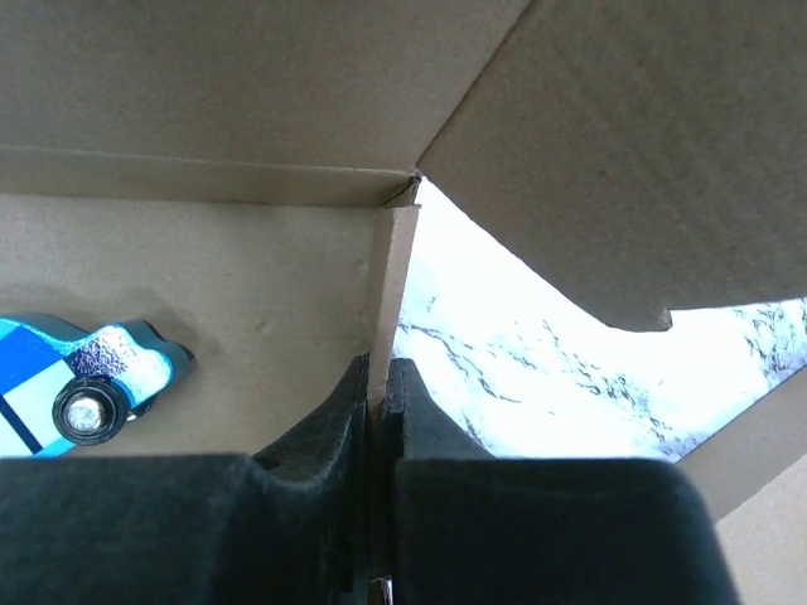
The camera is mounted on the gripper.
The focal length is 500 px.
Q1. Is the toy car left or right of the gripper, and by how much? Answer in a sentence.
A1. To line the gripper up with the toy car, it needs to move 7.3 centimetres left.

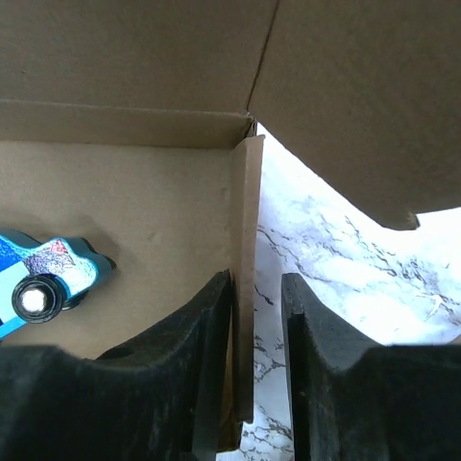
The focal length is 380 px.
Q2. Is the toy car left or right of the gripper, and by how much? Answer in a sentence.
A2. To line the gripper up with the toy car, it needs to move 7.9 centimetres left.

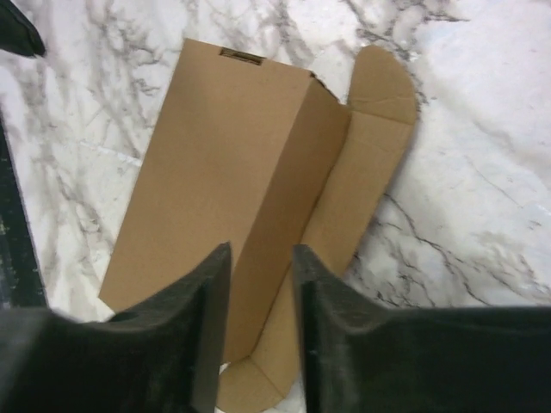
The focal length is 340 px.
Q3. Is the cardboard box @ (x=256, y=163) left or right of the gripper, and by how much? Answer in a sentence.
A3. To line the gripper up with the cardboard box, it needs to move 0.3 centimetres left.

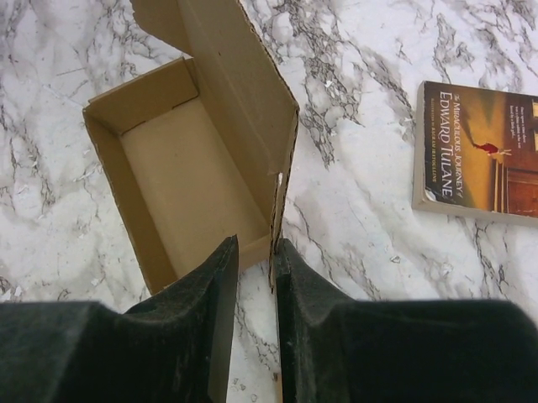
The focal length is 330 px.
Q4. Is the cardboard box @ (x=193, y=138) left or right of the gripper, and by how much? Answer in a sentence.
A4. To line the gripper up with the cardboard box, it needs to move 6.4 centimetres left.

